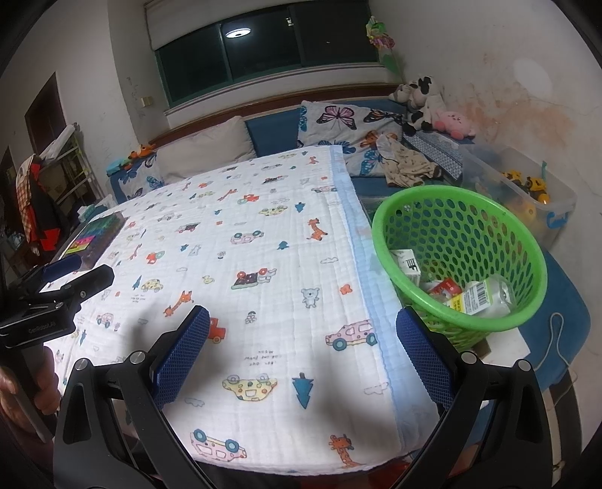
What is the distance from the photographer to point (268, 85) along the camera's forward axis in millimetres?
1631

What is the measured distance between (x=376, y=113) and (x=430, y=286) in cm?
110.5

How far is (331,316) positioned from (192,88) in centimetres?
238.5

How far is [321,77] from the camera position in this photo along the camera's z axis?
1.600 m

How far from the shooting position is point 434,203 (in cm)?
35.1

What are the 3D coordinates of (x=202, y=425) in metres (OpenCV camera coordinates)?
(-0.090, 0.163, 0.144)

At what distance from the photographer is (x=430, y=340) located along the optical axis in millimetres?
74

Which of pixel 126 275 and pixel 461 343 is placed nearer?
pixel 461 343

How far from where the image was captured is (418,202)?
1.143 feet

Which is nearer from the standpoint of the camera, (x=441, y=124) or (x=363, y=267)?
(x=363, y=267)

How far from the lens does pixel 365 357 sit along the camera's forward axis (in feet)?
0.586

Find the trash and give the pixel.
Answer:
(455, 292)

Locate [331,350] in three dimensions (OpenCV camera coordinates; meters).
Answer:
(0.026, 0.097, 0.192)

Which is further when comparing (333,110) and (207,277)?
(333,110)

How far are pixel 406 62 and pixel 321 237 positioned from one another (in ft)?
5.562

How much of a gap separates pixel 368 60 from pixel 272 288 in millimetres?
2250

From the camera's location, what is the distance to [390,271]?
227 millimetres

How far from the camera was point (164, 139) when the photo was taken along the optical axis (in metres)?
1.462
